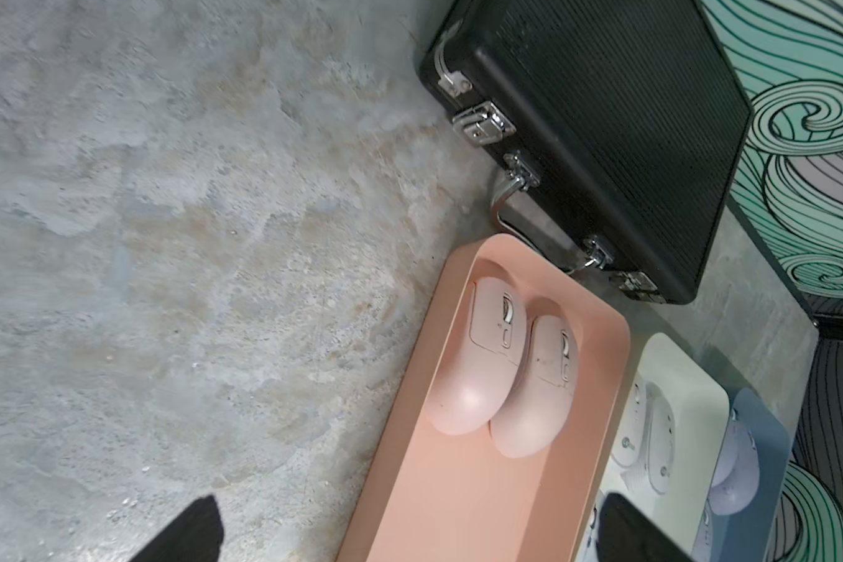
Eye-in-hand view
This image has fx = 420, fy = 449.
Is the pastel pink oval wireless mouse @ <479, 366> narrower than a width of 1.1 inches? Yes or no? No.
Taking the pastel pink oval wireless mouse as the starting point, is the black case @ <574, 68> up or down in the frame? up
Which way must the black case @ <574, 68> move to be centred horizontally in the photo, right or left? left
